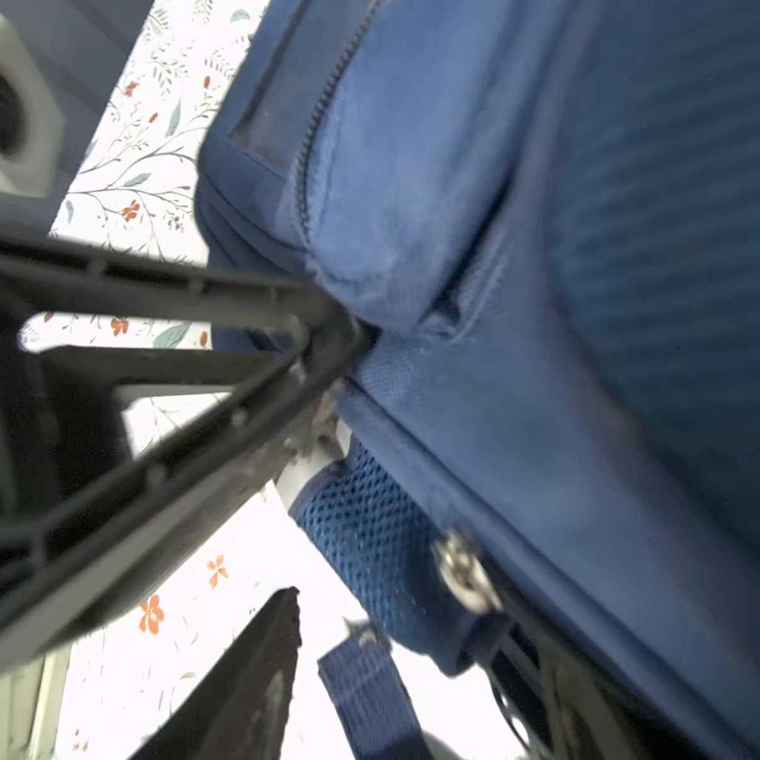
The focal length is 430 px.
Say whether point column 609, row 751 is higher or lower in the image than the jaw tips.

Point column 609, row 751 is lower in the image.

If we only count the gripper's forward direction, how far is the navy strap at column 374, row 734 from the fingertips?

I'd say 0.7 in.

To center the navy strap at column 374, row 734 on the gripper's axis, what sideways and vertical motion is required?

Go 0.6 in to the left and 3.3 in down.

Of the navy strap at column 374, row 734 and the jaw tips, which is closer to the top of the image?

The jaw tips are nearer the top of the image than the navy strap at column 374, row 734.

